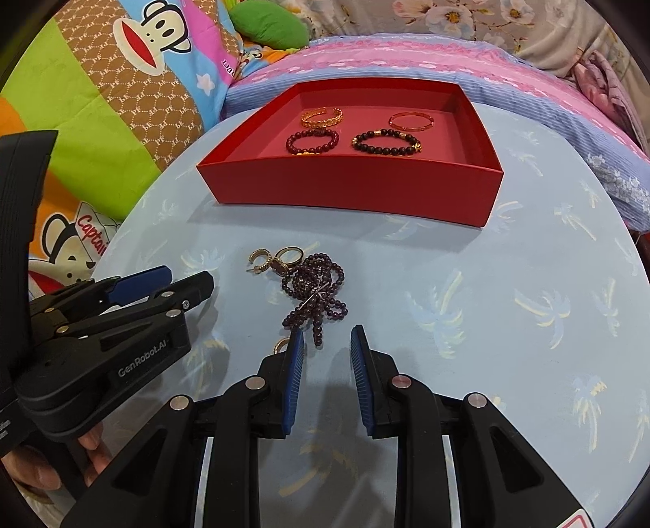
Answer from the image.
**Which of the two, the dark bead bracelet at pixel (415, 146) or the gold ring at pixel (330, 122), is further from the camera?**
The gold ring

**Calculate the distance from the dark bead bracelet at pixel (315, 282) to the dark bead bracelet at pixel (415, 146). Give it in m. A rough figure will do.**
About 0.18 m

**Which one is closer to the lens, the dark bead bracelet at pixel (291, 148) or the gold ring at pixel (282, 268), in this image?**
The gold ring

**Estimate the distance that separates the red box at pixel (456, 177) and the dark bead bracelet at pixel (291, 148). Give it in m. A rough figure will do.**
About 0.19 m

